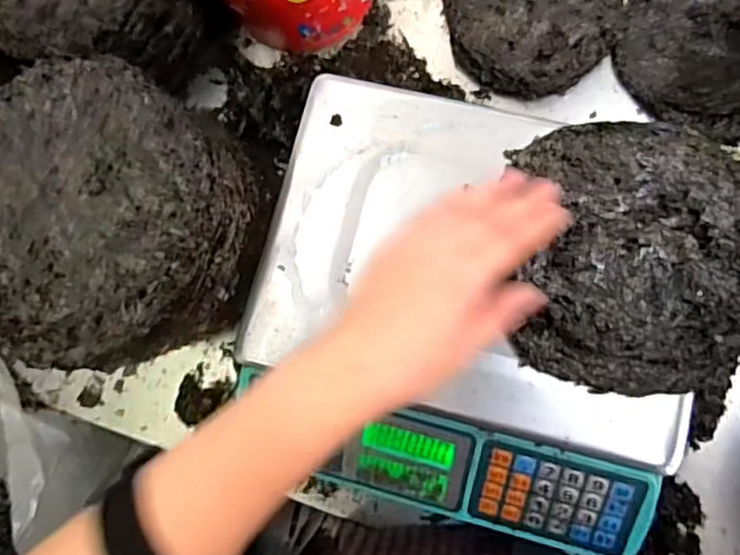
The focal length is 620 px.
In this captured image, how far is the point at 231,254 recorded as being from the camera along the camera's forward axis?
473 mm

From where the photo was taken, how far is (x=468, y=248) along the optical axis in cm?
33.8

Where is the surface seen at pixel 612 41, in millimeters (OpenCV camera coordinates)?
(256, -248, 601)

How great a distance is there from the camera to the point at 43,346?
0.452 meters

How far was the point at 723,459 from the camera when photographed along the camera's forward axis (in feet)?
1.907

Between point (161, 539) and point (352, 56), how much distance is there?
50.8 cm

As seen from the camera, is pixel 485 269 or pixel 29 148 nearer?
pixel 485 269

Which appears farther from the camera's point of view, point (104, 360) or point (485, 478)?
point (485, 478)

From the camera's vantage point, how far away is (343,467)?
1.748 feet

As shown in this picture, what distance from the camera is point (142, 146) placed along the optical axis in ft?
1.438

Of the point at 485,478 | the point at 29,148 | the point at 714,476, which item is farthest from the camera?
the point at 714,476

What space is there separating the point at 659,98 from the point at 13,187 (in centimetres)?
56.4

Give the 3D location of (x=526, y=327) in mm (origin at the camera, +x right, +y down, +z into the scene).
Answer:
(111, 34, 438)

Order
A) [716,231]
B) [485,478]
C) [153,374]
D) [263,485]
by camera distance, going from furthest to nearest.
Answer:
1. [153,374]
2. [485,478]
3. [716,231]
4. [263,485]

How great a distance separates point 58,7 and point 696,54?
623 millimetres

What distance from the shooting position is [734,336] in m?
0.405

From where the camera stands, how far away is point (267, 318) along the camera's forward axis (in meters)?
0.485

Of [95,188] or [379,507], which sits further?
[379,507]

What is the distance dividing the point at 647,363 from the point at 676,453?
7.0 cm

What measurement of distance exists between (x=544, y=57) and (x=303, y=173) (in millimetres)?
294

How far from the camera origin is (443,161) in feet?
1.548

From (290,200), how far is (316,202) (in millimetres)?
20

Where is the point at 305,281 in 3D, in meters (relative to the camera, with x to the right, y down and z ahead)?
(-0.046, 0.000, 0.486)
